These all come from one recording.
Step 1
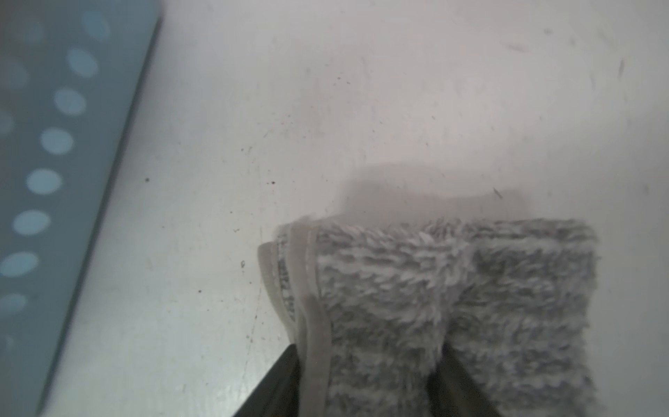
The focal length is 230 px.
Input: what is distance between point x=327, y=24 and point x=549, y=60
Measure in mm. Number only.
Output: 104
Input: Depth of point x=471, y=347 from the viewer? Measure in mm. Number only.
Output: 85
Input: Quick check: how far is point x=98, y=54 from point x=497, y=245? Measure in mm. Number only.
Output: 169
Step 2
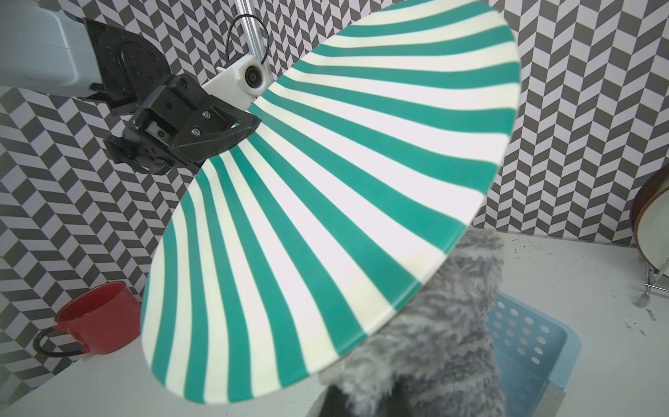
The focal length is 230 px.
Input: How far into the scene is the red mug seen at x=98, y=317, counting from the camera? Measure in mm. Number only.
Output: 381
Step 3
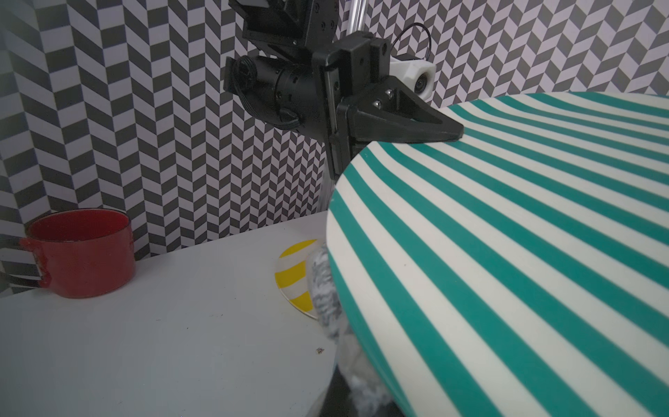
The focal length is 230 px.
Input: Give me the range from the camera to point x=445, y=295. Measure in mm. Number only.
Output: 72
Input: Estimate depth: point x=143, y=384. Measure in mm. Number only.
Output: 253
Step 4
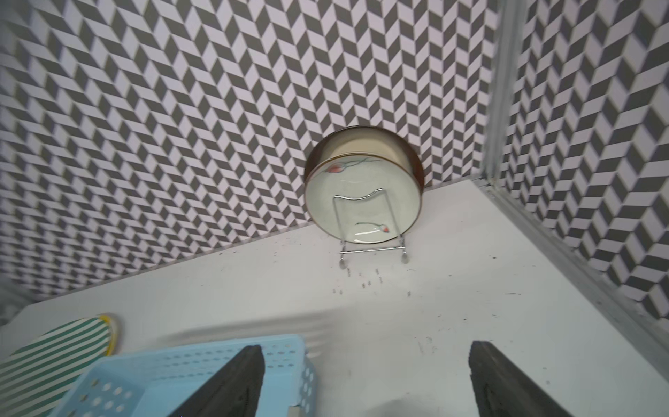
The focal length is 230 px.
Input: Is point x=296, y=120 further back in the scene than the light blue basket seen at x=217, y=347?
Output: yes
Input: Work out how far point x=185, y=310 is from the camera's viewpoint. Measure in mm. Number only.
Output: 443
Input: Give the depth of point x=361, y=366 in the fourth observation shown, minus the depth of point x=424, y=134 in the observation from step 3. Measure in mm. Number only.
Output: 147
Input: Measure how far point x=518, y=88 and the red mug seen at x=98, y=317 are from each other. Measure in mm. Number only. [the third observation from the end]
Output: 586
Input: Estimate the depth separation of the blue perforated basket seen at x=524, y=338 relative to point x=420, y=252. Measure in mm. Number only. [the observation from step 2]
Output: 192
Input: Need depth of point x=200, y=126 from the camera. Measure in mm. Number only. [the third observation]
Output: 438
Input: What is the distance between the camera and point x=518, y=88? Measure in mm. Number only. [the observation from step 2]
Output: 74
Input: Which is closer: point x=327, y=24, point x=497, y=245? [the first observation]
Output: point x=497, y=245
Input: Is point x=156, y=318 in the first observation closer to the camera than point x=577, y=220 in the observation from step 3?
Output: no
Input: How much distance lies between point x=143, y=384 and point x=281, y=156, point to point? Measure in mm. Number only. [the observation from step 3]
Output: 478
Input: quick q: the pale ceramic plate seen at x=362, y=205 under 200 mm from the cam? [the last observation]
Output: no
